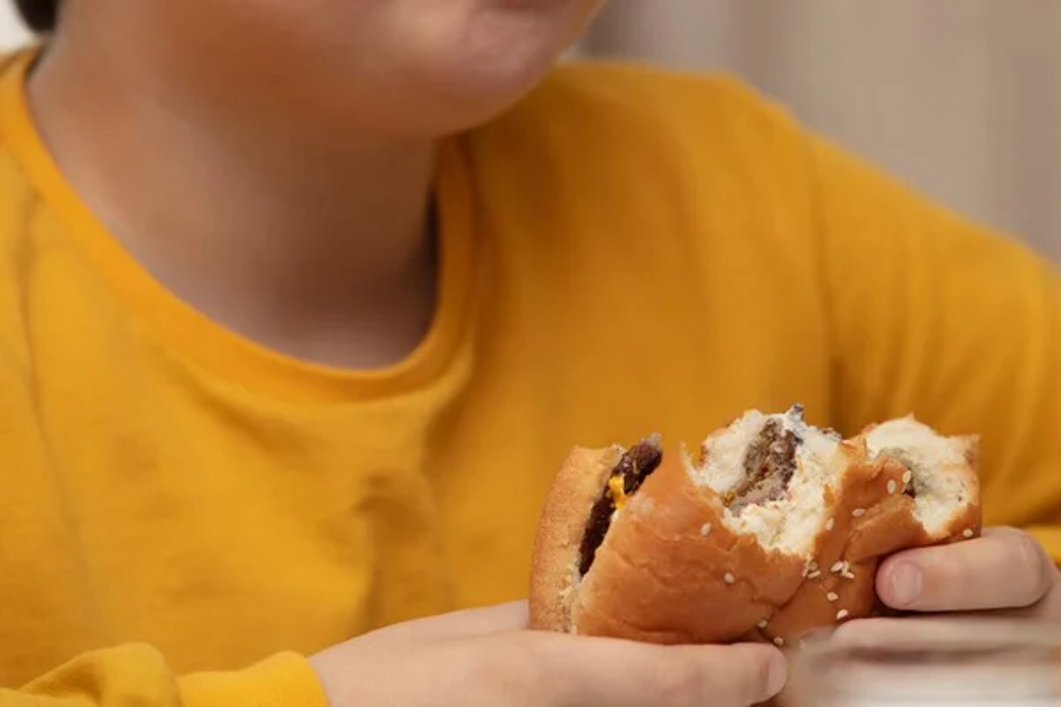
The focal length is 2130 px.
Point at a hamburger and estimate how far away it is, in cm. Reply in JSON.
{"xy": [745, 527], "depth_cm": 57.7}
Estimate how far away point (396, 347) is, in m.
0.769
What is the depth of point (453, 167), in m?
0.813
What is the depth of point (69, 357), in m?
0.710
